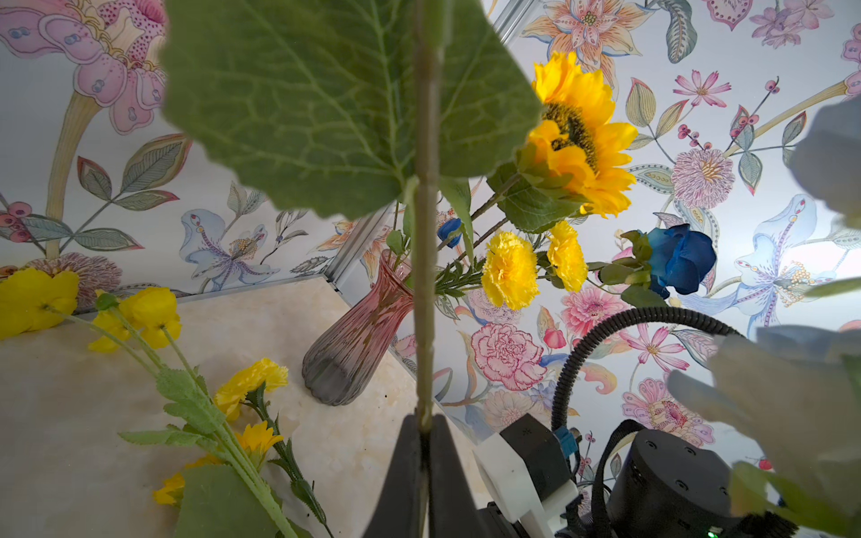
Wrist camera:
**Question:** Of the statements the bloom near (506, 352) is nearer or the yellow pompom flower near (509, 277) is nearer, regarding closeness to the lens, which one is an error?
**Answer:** the bloom is nearer

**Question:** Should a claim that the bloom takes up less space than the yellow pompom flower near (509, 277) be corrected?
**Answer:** yes

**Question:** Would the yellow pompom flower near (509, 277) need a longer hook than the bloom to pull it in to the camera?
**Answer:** no

